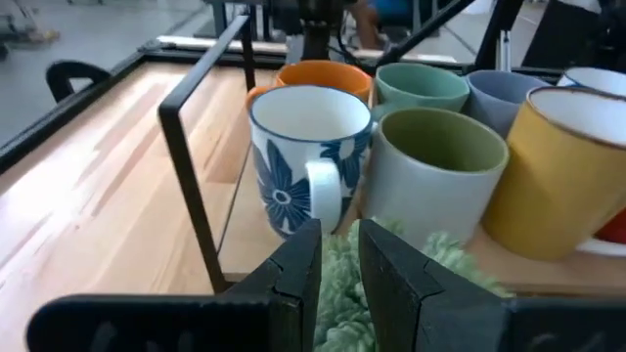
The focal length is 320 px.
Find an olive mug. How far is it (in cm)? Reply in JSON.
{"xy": [435, 176], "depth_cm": 20.7}
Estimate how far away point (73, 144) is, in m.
0.429
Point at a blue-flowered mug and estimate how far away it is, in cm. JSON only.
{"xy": [294, 167], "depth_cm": 20.0}
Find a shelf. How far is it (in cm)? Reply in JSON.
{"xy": [186, 167], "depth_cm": 17.3}
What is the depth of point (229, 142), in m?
0.457
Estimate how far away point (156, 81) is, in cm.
60.7
